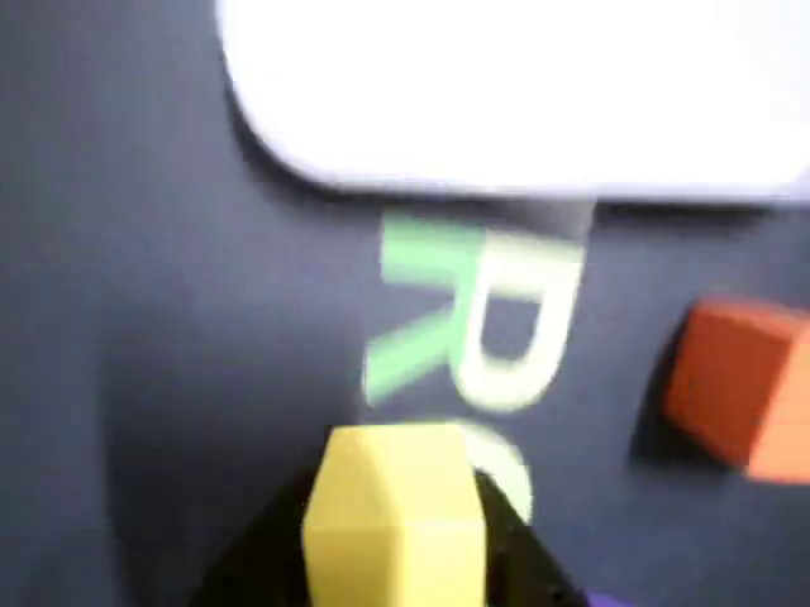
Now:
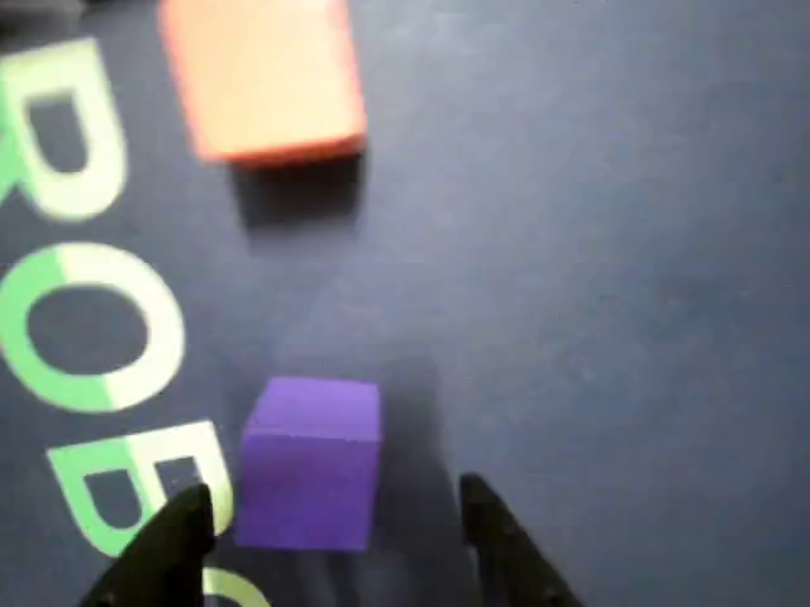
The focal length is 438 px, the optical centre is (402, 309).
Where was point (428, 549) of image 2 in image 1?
out of view
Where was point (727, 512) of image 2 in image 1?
out of view
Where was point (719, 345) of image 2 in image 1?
out of view
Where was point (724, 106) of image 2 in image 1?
out of view
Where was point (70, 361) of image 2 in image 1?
hidden
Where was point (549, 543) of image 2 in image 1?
out of view
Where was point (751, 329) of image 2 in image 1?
out of view
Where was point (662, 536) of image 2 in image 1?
out of view
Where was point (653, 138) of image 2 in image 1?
out of view
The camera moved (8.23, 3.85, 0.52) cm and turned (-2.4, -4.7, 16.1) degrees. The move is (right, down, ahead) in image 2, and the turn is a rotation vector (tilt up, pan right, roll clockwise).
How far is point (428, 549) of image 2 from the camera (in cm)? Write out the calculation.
In image 1: out of view, so can't triangulate
Depth by eye ~ 12.5 cm
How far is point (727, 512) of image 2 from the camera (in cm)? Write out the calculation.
In image 1: out of view, so can't triangulate
Depth by eye ~ 12.4 cm
